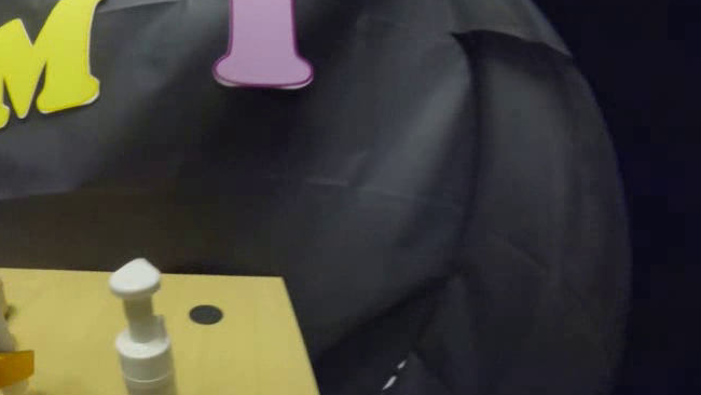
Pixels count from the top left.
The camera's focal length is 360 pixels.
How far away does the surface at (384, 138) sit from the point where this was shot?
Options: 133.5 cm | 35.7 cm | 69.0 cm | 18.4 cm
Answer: 69.0 cm
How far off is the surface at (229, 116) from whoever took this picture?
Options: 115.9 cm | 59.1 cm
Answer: 59.1 cm
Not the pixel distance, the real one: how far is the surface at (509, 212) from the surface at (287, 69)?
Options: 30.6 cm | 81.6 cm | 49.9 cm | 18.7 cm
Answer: 49.9 cm
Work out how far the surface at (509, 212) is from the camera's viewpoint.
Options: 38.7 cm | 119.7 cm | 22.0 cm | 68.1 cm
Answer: 68.1 cm
